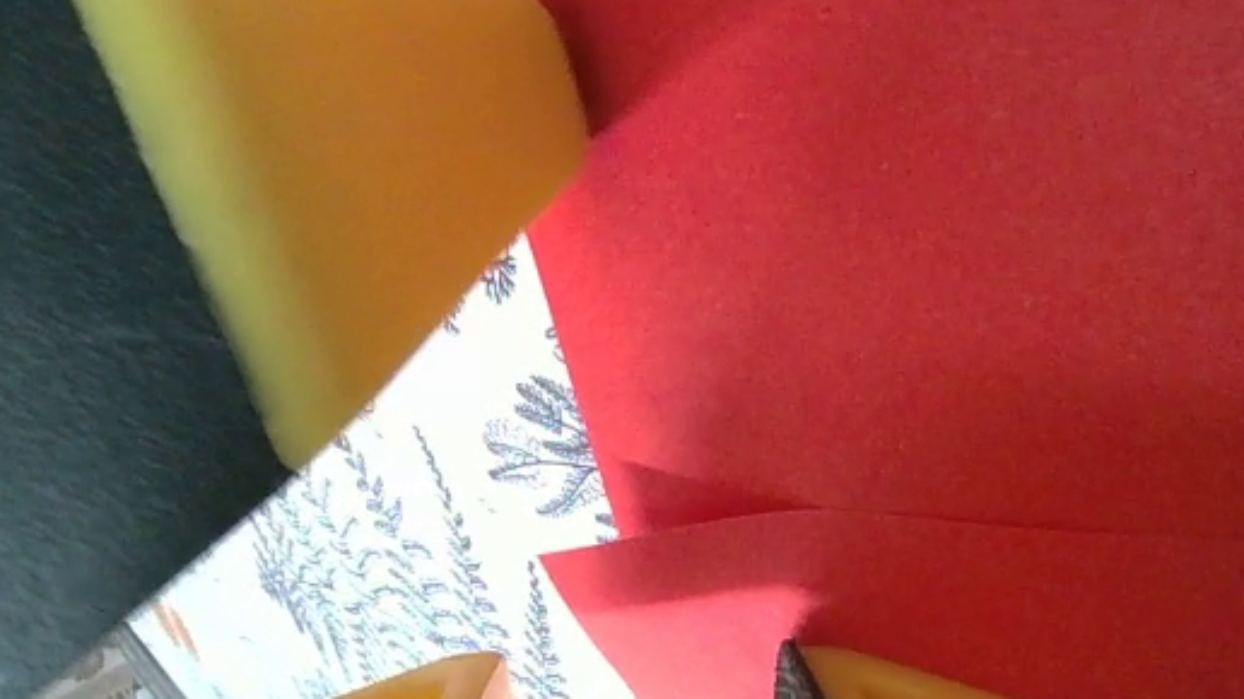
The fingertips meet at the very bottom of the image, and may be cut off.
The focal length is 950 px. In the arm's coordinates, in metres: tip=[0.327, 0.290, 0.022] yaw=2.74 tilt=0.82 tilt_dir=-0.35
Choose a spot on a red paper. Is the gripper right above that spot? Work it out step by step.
Red paper: pixel (1242, 656)
Going straight down, the gripper lands at: (719, 639)
Offset right in the picture ≈ 0.043 m
Offset up in the picture ≈ 0.027 m
Picture right, in the arm's axes = (cos(yaw), sin(yaw)) = (cos(2.74), sin(2.74)) = (-0.920, 0.391)
Picture up, in the arm's axes = (-sin(yaw), cos(yaw)) = (-0.391, -0.920)
Move = offset right × picture right + offset up × picture up = 0.043 × (-0.920, 0.391) + 0.027 × (-0.391, -0.920) = (-0.050, -0.008) m
New position = tip + move = (0.327, 0.290) + (-0.050, -0.008) = (0.277, 0.282) m
Distance to move = √((-0.050)² + (-0.008)²) = 0.051 m
Lined up (within 0.02 m)? 0.051 ≥ 0.02, so no
